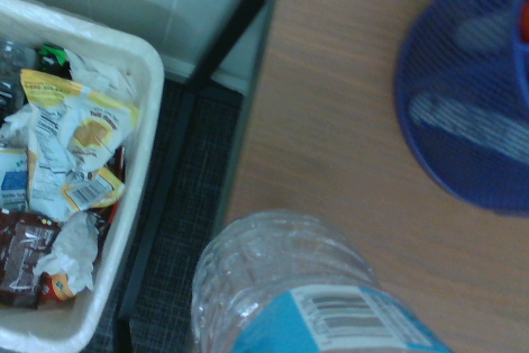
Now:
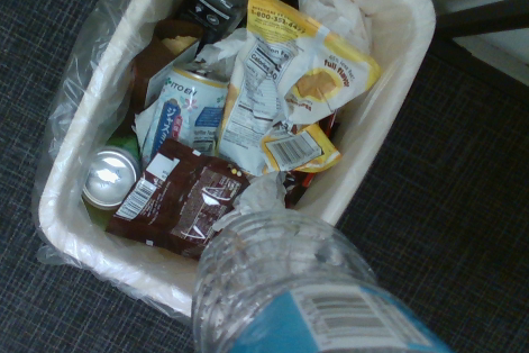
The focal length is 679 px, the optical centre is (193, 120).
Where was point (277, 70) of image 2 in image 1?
[56, 128]
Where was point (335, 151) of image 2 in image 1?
[121, 184]
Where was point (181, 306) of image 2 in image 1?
[10, 343]
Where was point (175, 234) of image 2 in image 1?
[4, 289]
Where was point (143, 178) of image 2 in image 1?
out of view
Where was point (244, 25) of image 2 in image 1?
[27, 99]
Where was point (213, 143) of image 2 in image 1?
[25, 203]
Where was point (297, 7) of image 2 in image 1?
[67, 77]
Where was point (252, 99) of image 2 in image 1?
[47, 158]
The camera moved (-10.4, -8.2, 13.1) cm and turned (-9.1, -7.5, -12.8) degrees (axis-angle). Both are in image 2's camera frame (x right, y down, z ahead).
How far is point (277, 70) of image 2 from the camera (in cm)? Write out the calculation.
Match in image 1: (56, 128)
Lens distortion: small
Corrected for the turn = (56, 128) rotated by (9.1, 7.5, 12.8) degrees = (158, 0)
Shift in x = 158 - 277 = -119 px
Pixels from centre = 158 - 193 = -35 px
Depth = (focal length * move right - pixels from centre * move ahead) / shift = (679 * (-10.4) - (-35) * 13.1) / (-119) = (-7061.6 - (-458.5)) / (-119) = -6603.1 / (-119) = 55.5 cm
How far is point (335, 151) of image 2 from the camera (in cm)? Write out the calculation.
Match in image 1: (121, 184)
Lens distortion: small
Corrected for the turn = (121, 184) rotated by (9.1, 7.5, 12.8) degrees = (209, 69)
Shift in x = 209 - 335 = -126 px
Pixels from centre = 209 - 193 = 16 px
Depth = (focal length * move right - pixels from centre * move ahead) / shift = (679 * (-10.4) - 16 * 13.1) / (-126) = (-7061.6 - 209.6) / (-126) = -7271.2 / (-126) = 57.7 cm
